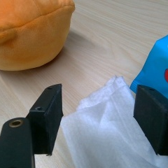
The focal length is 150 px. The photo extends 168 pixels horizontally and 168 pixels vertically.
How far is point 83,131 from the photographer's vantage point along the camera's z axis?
14.5 centimetres

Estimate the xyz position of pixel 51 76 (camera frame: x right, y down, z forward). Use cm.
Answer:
(-4.3, -1.0, 20.2)

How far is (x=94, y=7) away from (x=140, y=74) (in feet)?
0.752

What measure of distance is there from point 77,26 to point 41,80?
0.131 meters

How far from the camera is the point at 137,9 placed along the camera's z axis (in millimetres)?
281

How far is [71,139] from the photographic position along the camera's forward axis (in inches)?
5.68

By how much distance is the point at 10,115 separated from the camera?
17.2 centimetres

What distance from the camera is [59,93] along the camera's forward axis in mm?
97

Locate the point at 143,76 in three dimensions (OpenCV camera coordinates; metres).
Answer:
(0.054, -0.007, 0.136)

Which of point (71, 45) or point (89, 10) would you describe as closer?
point (71, 45)

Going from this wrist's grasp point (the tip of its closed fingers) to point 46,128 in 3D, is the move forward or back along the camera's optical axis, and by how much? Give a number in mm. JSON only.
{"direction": "back", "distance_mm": 41}

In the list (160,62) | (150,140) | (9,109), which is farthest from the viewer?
(9,109)

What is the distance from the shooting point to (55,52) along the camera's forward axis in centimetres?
19.6

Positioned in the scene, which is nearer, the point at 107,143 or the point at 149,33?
the point at 107,143

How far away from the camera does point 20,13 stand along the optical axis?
0.147 meters

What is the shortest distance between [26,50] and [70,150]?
0.110m

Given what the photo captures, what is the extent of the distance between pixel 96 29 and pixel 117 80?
137mm

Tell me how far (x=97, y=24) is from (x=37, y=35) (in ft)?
0.460

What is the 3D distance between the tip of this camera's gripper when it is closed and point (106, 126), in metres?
0.046

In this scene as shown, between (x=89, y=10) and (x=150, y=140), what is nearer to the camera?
(x=150, y=140)

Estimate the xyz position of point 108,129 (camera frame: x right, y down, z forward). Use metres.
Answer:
(0.023, 0.042, 0.140)

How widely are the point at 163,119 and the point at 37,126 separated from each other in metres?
0.058

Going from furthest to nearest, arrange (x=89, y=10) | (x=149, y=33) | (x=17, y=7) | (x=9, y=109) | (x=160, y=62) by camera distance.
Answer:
(x=89, y=10)
(x=149, y=33)
(x=9, y=109)
(x=17, y=7)
(x=160, y=62)

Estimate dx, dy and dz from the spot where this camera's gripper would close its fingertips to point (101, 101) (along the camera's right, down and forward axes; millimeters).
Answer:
(10, 11, 46)

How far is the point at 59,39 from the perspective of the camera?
18.4 centimetres

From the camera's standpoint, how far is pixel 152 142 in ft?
0.257

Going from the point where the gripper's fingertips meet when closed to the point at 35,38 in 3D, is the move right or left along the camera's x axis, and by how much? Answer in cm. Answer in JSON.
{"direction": "left", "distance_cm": 5.9}
